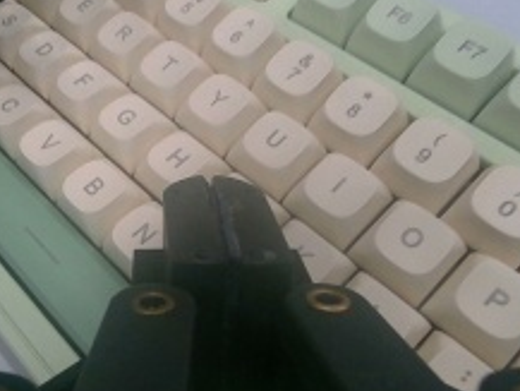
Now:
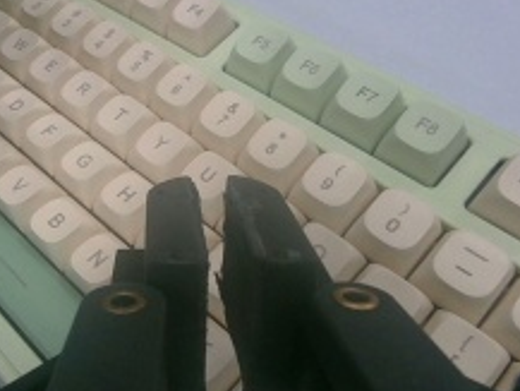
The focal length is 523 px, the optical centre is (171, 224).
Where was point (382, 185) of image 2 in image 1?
[485, 160]
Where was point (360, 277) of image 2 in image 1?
[461, 268]
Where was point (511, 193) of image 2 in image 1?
out of view
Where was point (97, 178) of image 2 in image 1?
[141, 138]
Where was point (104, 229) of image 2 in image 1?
[150, 198]
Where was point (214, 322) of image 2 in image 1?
hidden
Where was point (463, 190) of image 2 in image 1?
out of view
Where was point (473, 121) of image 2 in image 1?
out of view
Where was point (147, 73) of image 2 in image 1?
[200, 16]
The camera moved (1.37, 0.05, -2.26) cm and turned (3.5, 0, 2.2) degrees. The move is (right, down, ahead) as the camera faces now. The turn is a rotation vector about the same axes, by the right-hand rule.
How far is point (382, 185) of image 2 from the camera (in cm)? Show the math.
Same point in image 1: (485, 160)
Lens distortion: small
With the camera's turn undone = (485, 160) rotated by (-3.5, 0, -2.2) degrees = (481, 180)
Parallax in x = 481 - 382 = 99 px
Pixels from centre = 481 - 171 = 310 px
Depth = (focal length * move right - pixels from centre * move ahead) / parallax = (523 * 1.37 - 310 * (-2.26)) / 99 = (716.51 - (-700.6)) / 99 = 1417.11 / 99 = 14.3 cm
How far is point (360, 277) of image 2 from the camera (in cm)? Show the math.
Same point in image 1: (461, 268)
Lens distortion: small
With the camera's turn undone = (461, 268) rotated by (-3.5, 0, -2.2) degrees = (465, 289)
Parallax in x = 465 - 360 = 105 px
Pixels from centre = 465 - 171 = 294 px
Depth = (focal length * move right - pixels from centre * move ahead) / parallax = (523 * 1.37 - 294 * (-2.26)) / 105 = (716.51 - (-664.44)) / 105 = 1380.95 / 105 = 13.2 cm
